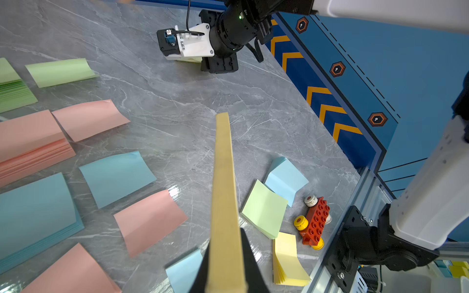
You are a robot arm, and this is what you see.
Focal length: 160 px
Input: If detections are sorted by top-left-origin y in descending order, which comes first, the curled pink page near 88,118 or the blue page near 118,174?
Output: The blue page
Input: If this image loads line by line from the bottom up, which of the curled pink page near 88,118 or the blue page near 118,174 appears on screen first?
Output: The blue page
